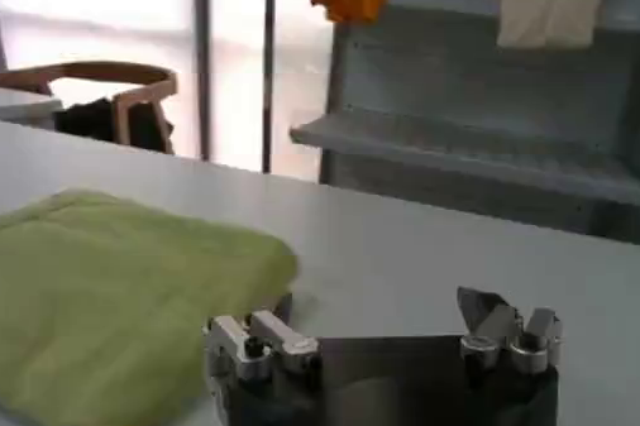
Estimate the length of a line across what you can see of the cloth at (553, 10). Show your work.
True size ≈ 19.1 cm
Edge pixels: (501, 10), (597, 10)
Apparent size = 597 - 501 = 96 px
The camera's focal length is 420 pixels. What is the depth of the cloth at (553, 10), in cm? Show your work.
Depth = focal length * true size / apparent size = 420 * 19.1 / 96 = 83.6 cm
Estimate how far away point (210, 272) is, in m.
0.33
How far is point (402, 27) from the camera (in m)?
1.33
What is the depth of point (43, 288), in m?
0.30
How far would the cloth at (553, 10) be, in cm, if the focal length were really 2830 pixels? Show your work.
Depth = focal length * true size / apparent size = 2830 * 19.1 / 96 = 563.1 cm
